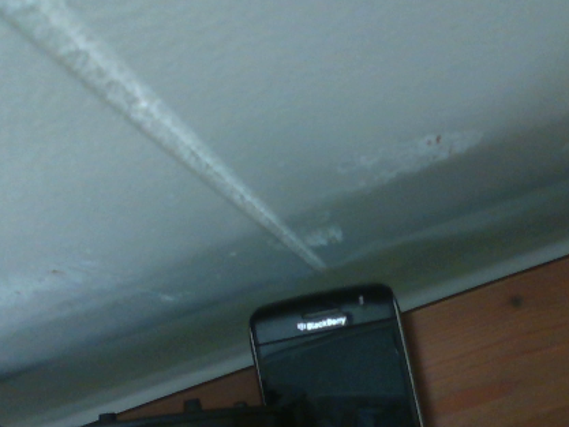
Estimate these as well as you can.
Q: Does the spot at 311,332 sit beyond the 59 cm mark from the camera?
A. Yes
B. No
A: B.
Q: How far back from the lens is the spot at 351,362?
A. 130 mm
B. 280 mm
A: B.
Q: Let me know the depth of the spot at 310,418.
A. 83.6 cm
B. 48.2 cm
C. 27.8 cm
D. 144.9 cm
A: C.
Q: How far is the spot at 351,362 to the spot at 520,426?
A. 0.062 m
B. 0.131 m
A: A.
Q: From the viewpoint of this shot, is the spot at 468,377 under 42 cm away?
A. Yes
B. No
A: A.
